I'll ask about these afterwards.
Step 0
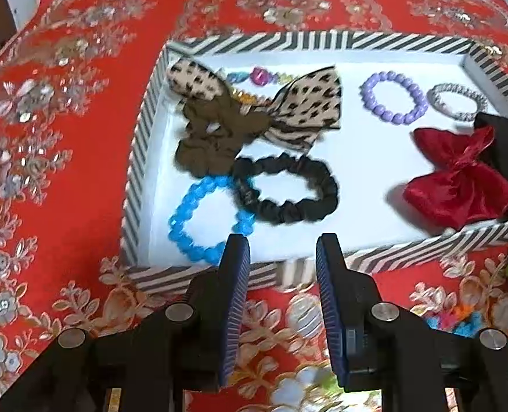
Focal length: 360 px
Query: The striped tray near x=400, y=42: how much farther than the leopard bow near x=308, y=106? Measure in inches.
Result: 2.1 inches
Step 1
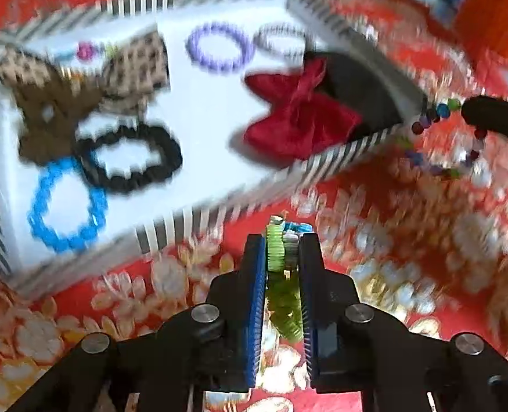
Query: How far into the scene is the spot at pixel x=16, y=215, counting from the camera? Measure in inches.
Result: 7.5 inches
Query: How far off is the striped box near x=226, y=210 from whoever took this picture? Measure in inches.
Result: 7.8 inches
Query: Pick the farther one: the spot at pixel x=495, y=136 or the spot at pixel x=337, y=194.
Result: the spot at pixel x=495, y=136
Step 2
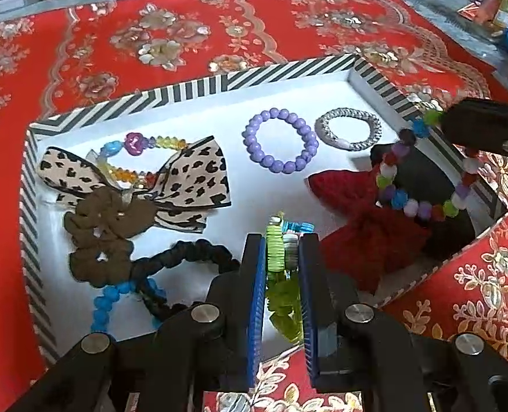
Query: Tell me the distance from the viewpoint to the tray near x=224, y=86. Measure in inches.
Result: 12.0 inches
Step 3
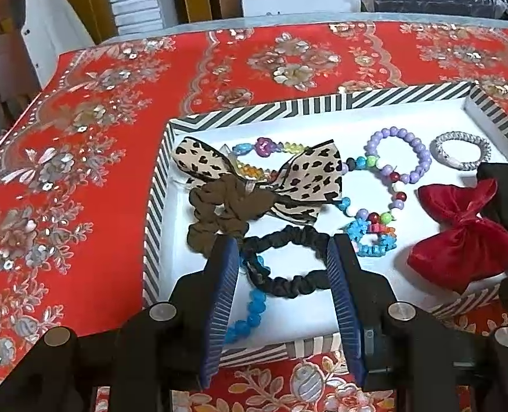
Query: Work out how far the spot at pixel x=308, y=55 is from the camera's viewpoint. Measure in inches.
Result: 18.5 inches
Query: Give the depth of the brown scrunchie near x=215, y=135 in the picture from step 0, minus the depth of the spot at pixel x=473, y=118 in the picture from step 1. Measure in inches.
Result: 2.2 inches
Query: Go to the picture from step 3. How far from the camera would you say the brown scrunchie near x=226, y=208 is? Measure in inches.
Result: 10.2 inches
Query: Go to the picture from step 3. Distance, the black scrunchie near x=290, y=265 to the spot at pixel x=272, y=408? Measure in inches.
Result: 4.0 inches
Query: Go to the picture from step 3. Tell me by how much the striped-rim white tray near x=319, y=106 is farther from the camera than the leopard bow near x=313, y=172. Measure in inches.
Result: 2.5 inches
